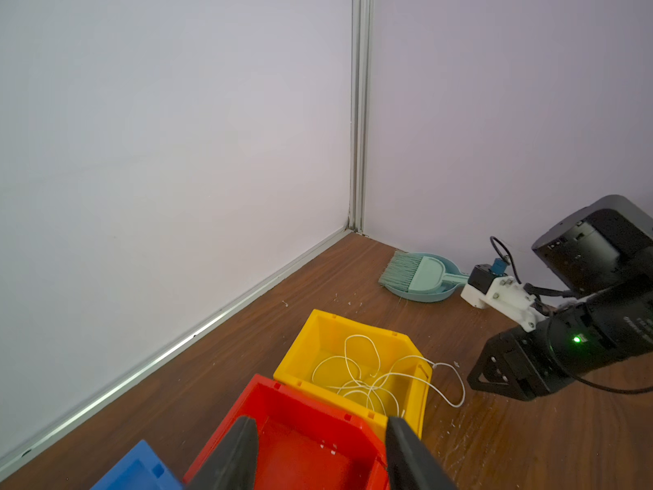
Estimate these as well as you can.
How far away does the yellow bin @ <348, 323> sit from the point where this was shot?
39.3 cm.

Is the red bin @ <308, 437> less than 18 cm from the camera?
No.

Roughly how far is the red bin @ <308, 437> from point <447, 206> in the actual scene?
49.2 cm.

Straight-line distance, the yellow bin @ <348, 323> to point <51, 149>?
40.0 cm.

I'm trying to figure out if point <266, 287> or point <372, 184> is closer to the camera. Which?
Point <266, 287>.

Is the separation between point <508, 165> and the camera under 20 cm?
No.

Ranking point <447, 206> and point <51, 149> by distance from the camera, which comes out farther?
Point <447, 206>.

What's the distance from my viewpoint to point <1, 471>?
31.2 cm.

